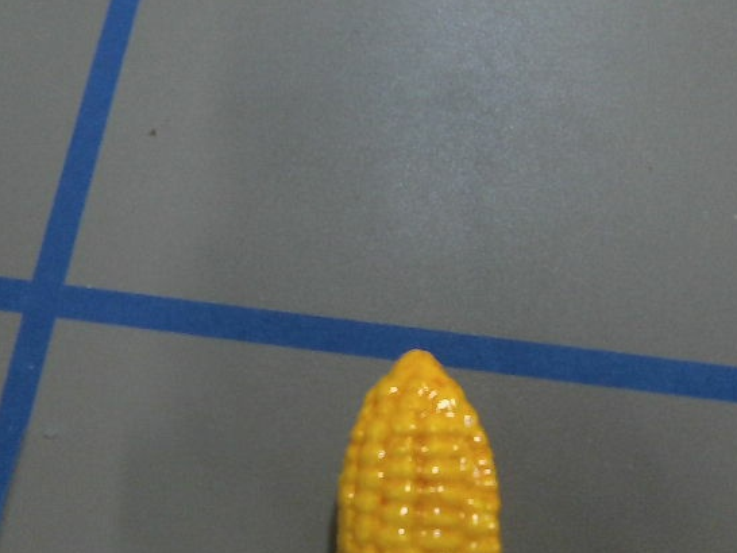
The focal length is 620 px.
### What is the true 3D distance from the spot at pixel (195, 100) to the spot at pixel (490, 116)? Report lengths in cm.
9.4 cm or so.

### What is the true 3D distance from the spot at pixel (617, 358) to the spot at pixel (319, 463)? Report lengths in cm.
8.8 cm or so.

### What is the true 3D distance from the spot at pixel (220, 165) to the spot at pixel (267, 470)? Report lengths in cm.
9.2 cm or so.

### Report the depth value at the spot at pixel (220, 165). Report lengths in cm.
It's roughly 19.3 cm from the lens.

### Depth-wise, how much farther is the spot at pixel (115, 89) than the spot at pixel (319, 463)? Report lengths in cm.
Close to 2.9 cm.

